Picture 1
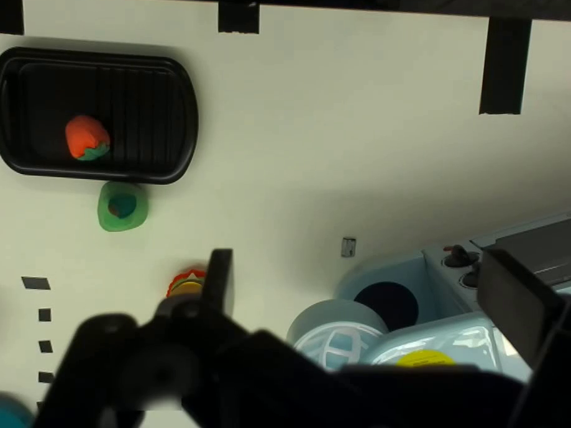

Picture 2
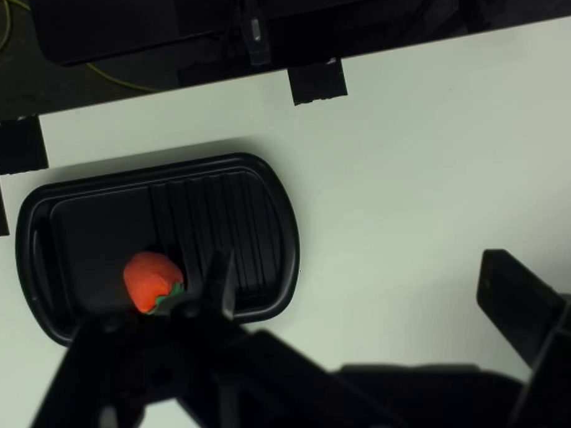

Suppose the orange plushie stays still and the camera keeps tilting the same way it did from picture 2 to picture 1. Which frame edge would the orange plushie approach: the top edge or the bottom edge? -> the top edge
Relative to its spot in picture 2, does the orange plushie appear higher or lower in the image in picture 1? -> higher
